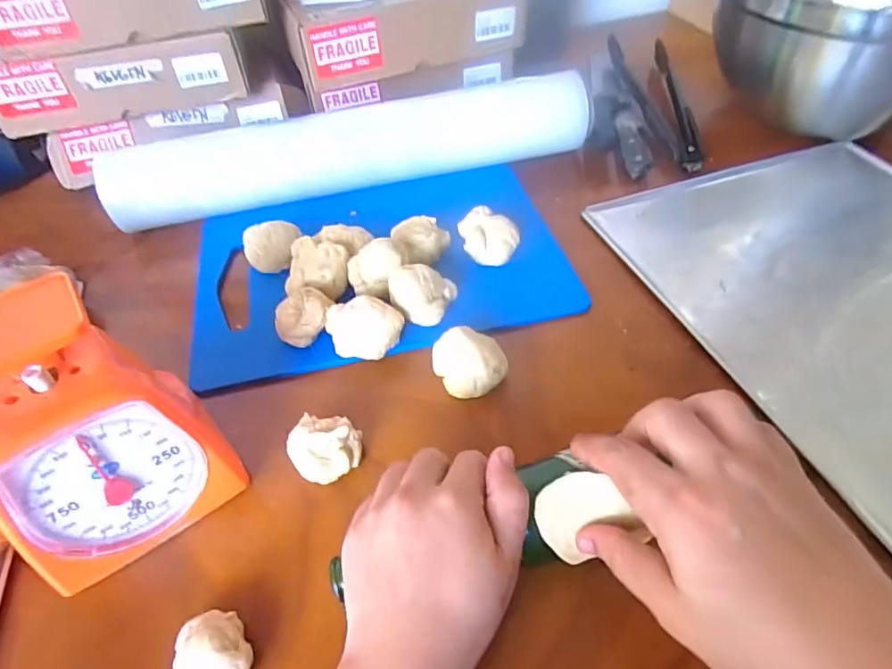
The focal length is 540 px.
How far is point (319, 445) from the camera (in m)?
0.35
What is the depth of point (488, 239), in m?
0.48
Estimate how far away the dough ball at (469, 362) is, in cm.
40.8
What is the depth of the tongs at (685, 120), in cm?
66.2
